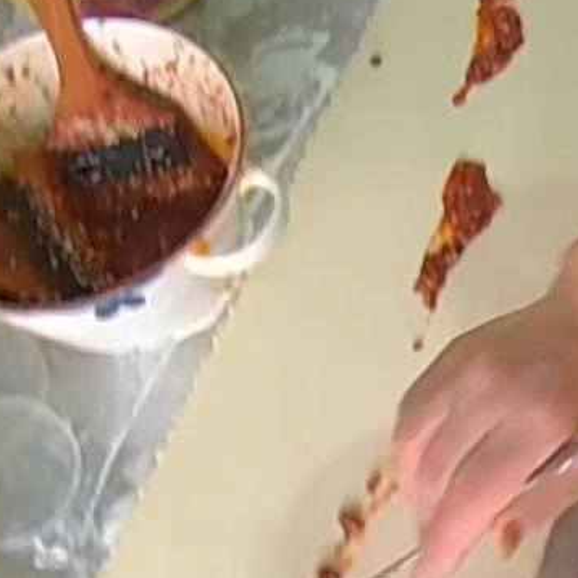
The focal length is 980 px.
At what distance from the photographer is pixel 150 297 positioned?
0.543 meters

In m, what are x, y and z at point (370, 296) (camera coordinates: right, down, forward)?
(0.050, 0.005, 0.593)

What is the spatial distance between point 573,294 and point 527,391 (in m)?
0.056

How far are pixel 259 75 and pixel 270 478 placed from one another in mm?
295

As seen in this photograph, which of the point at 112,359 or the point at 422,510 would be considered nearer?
the point at 422,510

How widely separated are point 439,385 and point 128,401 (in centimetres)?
26.0

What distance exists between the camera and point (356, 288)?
597mm

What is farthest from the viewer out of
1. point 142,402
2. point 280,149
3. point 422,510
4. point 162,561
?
point 280,149

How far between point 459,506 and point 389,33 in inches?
16.28

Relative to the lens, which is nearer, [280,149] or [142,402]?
[142,402]

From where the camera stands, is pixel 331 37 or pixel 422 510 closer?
pixel 422 510

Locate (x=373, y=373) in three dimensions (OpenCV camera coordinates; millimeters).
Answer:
(50, 50, 571)

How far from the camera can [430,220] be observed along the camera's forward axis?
2.009 feet

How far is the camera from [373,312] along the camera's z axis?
0.587 meters

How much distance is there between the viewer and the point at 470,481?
372mm

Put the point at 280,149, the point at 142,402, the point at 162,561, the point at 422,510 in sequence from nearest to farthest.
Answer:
the point at 422,510 < the point at 162,561 < the point at 142,402 < the point at 280,149

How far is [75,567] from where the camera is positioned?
561mm

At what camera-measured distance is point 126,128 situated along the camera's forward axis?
0.625 m

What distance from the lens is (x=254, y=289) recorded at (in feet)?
1.973

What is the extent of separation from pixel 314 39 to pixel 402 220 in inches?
6.85

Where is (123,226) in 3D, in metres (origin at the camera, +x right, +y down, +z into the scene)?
(-0.101, -0.038, 0.626)

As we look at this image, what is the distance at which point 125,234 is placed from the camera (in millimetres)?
625

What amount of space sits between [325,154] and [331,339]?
13.3 cm
